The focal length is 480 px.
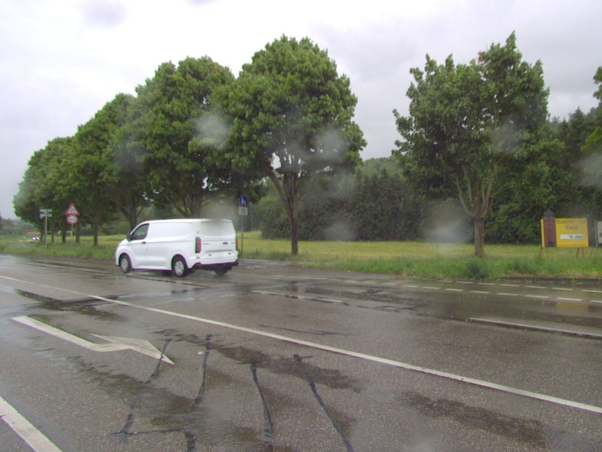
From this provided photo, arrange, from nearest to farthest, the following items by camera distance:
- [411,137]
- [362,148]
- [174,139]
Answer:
[411,137]
[362,148]
[174,139]

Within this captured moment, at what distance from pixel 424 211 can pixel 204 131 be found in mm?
35701

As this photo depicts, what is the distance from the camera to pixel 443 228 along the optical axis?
5048 centimetres

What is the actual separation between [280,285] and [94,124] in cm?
2895

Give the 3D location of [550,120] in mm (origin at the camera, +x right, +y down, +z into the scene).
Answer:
(10124, -4137, 18972)

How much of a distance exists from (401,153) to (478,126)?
3.32 m

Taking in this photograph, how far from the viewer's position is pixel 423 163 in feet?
67.8

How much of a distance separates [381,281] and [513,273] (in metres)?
4.50

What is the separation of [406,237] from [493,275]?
40451 mm

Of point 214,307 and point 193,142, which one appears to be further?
point 193,142

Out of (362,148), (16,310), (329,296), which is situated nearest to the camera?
(16,310)

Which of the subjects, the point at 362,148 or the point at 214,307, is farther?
the point at 362,148

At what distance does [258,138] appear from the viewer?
72.8ft

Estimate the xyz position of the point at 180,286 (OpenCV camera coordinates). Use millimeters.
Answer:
(-3956, 1939, 16362)

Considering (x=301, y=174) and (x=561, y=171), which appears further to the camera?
(x=561, y=171)

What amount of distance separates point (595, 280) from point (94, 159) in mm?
32644

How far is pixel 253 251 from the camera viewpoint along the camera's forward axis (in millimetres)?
16644

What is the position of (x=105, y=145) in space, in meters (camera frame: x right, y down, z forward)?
(-14.29, -5.74, 36.74)

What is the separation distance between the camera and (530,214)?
44.1 meters

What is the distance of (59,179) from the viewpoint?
44.1 meters

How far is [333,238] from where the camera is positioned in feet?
208

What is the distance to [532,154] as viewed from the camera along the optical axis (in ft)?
62.3

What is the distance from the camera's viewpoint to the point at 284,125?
2181 cm
